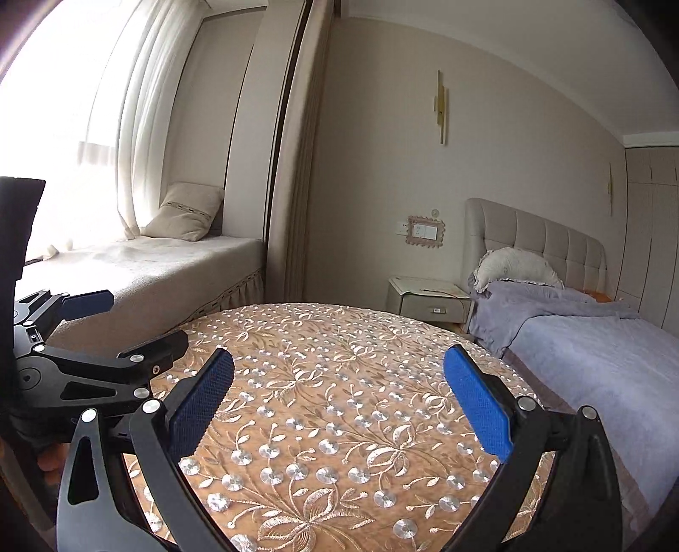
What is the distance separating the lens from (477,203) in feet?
5.163

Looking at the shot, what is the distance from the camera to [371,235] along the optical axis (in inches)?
66.40

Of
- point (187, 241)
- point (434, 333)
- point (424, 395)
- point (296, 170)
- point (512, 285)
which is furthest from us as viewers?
point (512, 285)

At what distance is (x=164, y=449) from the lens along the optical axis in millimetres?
46

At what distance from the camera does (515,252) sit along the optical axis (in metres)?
1.456

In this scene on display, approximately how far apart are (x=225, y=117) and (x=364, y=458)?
1.587 meters

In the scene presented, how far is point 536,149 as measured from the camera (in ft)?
4.920

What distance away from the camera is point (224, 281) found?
81.8 centimetres

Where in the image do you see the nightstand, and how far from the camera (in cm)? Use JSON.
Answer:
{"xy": [429, 299], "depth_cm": 140.6}

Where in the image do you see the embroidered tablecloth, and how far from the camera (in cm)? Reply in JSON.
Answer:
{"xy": [339, 361], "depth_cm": 48.3}

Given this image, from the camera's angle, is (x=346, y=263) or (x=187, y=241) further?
(x=346, y=263)

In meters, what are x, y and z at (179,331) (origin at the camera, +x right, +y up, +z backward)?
(-0.095, -0.031, -0.132)

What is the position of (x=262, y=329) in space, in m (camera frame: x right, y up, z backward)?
(-0.174, -0.115, -0.568)

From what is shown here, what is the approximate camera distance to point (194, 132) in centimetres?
117.6

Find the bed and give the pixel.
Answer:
[594,352]

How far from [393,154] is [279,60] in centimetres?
94.6

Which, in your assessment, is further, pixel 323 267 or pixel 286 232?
pixel 323 267

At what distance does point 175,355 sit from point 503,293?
1.467 m

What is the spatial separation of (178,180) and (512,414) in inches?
65.56

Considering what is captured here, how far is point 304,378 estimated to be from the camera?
41.3 centimetres
